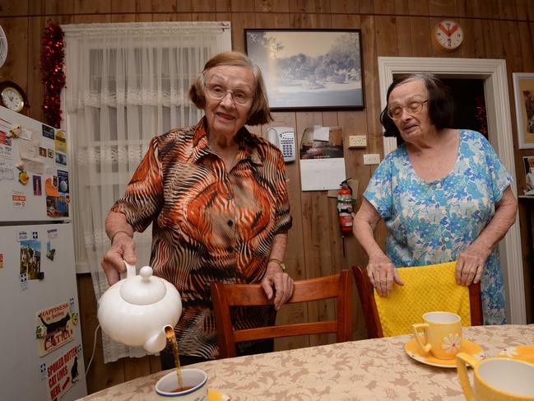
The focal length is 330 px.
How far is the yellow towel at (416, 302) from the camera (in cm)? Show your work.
Endpoints: (376, 305), (468, 292)
Real span ≈ 27.4 cm
Apparent span = √((468 − 376)² + (305 − 292)²) = 93 px
Distance from the camera = focal length × real span ÷ apparent span = 330 × 27.4 ÷ 93 = 97.2 cm
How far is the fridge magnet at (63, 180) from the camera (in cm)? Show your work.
Endpoints: (62, 170), (64, 193)
Real span ≈ 14.0 cm
Apparent span = √((64 − 62)² + (193 − 170)²) = 23 px
Distance from the camera = focal length × real span ÷ apparent span = 330 × 14.0 ÷ 23 = 200.9 cm
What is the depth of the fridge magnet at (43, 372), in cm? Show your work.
Endpoints: (43, 362), (43, 380)
Real span ≈ 8.7 cm
Apparent span = 380 − 362 = 18 px
Distance from the camera = focal length × real span ÷ apparent span = 330 × 8.7 ÷ 18 = 159.5 cm
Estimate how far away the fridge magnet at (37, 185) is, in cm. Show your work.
Endpoints: (37, 175), (37, 195)
Real span ≈ 10.8 cm
Apparent span = 195 − 175 = 20 px
Distance from the camera = focal length × real span ÷ apparent span = 330 × 10.8 ÷ 20 = 178.2 cm
